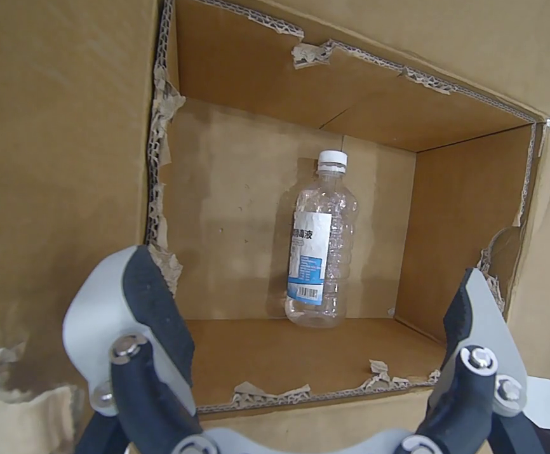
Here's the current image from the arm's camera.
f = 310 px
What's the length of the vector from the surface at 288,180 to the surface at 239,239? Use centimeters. 8.6
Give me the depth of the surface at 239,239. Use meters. 0.335
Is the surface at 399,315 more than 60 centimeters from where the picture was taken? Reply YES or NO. NO
